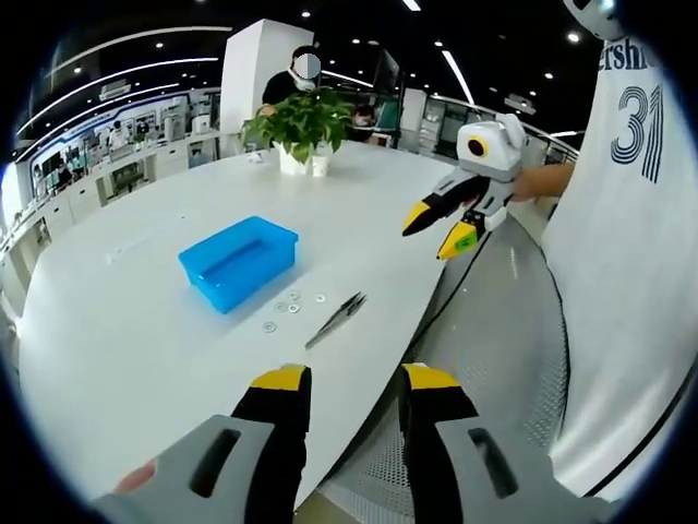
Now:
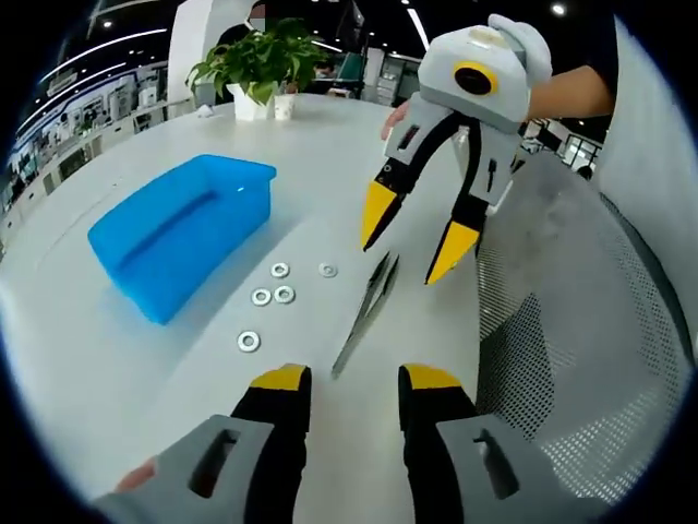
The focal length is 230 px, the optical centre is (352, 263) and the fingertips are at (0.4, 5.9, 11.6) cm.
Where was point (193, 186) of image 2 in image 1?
[247, 236]
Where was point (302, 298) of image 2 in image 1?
[302, 311]
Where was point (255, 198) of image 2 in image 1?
[285, 253]
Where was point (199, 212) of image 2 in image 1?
[250, 254]
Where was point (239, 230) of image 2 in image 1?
[273, 270]
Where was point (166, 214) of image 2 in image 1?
[228, 251]
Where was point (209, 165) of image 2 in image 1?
[258, 225]
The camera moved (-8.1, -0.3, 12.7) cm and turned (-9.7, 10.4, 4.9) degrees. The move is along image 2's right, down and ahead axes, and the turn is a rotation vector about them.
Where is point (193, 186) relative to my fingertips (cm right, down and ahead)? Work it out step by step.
Same point in image 1: (247, 236)
Lens distortion: too large to triangulate
Depth ≈ 21.1 cm
Right of the camera ≈ -18.5 cm
Down from the camera ≈ -9.0 cm
From the fingertips = (right, down, depth) − fingertips = (-18.5, -9.0, 21.1) − (0.4, 5.9, 11.6) = (-18.9, -14.9, 9.5) cm
Would the fingertips close on that exact spot? no
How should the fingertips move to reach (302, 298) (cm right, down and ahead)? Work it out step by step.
Same point in image 1: (302, 311)
Lens distortion: small
With the camera's turn undone = (302, 311) rotated by (9.7, -10.4, -4.9) degrees = (261, 279)
Parallax in x = 261 − 302 = -41 px
Pixels from centre = 261 − 352 = -91 px
Depth = (focal length × move right − pixels from centre × move ahead) / parallax = (230 × (-8.1) − (-91) × 12.7) / (-41) = (-1863 − (-1155.7)) / (-41) = -707.3 / (-41) = 17.3 cm
Right of the camera = (x − centre x) × depth / focal length = (302 − 352) × 17.3 / 230 = -3.8 cm
Down from the camera = (y − centre y) × depth / focal length = (298 − 263) × 17.3 / 230 = 2.6 cm
From the fingertips = (right, down, depth) − fingertips = (-3.8, 2.6, 17.3) − (0.4, 5.9, 11.6) = (-4.2, -3.3, 5.7) cm
Would the fingertips close on that exact spot? no
